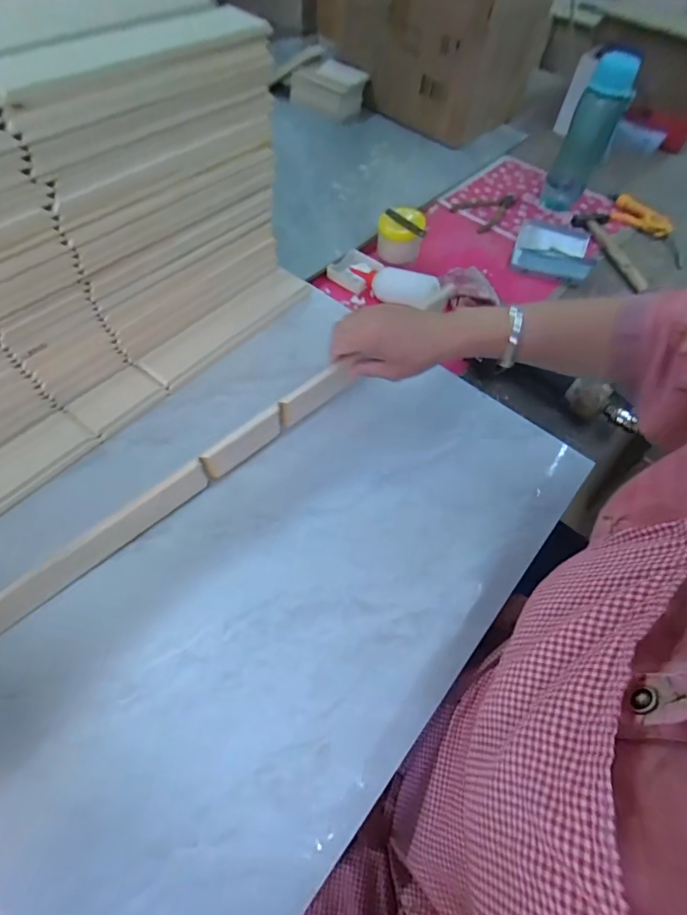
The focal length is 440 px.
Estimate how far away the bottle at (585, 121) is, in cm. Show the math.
Opposite edges: (629, 51), (549, 209)
Physical span ~ 32.6 cm
Span in pixels = sqrt((629 - 549)**2 + (209 - 51)**2) = 177 px
Distance from the camera = focal length * physical span / span in pixels = 440 * 32.6 / 177 = 81.0 cm
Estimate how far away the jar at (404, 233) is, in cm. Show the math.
Opposite edges: (400, 207), (400, 266)
Physical span ~ 10.3 cm
Span in pixels = 266 - 207 = 59 px
Distance from the camera = focal length * physical span / span in pixels = 440 * 10.3 / 59 = 76.8 cm
